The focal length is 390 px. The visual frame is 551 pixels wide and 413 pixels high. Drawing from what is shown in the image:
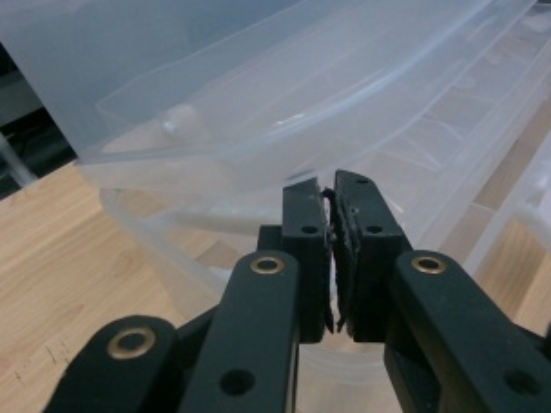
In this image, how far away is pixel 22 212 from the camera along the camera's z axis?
14.84 inches

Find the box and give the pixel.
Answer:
(294,109)

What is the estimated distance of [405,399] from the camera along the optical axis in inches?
2.72

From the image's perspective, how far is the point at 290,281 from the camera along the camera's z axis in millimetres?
71

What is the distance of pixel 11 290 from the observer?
0.308m

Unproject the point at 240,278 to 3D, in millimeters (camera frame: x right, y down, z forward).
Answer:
(-6, 13, 73)

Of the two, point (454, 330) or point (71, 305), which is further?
point (71, 305)

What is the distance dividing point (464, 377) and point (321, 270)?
0.129 ft

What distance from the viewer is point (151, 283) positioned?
0.959 feet

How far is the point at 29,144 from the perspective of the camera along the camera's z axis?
1.784 meters

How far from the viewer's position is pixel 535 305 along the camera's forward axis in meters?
0.235

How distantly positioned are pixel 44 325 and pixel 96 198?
0.132 metres

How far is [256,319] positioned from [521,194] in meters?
0.166

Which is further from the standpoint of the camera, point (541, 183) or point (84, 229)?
point (84, 229)

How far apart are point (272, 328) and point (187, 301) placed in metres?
0.218

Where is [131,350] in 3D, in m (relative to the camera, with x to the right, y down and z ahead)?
(-0.021, 0.021, 0.058)

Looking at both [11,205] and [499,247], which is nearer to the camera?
[499,247]

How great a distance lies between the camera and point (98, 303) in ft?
0.941
